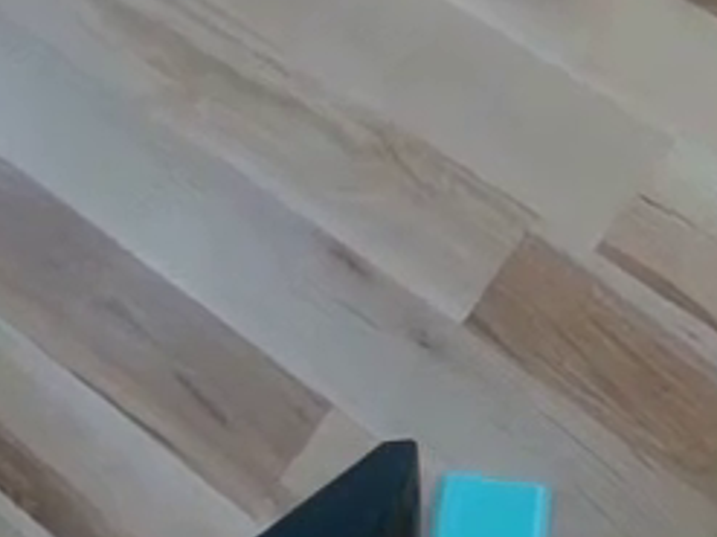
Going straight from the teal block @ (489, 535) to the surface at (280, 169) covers 147 mm.
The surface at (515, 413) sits 291 mm from the camera.
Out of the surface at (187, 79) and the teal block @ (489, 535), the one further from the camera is the surface at (187, 79).
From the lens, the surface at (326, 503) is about 88 mm away.
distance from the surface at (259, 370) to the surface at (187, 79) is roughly 110 mm
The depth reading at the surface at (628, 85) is 310 mm.
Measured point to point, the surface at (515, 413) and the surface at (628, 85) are 116 mm apart.
